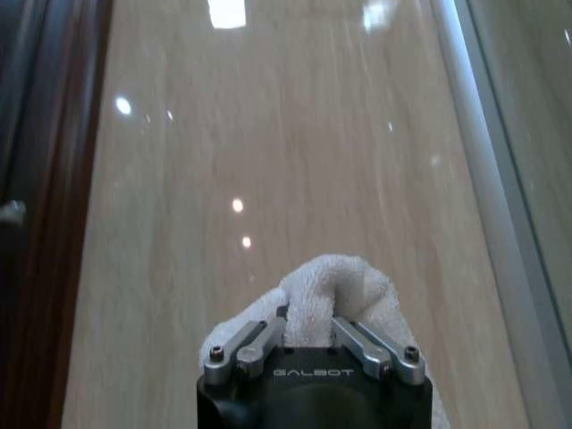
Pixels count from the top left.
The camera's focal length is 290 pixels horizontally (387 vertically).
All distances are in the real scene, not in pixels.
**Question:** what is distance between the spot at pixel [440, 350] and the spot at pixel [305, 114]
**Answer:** Roughly 26.4 centimeters.

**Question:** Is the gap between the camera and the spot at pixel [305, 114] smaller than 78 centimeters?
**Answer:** Yes.

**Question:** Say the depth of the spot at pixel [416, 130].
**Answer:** Roughly 38.3 centimeters.

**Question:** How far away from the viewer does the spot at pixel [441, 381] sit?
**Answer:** Roughly 31.4 centimeters.

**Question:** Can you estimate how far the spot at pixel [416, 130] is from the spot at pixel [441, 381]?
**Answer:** Roughly 22.9 centimeters.

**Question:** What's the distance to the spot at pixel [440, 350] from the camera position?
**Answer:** Roughly 31.8 centimeters.

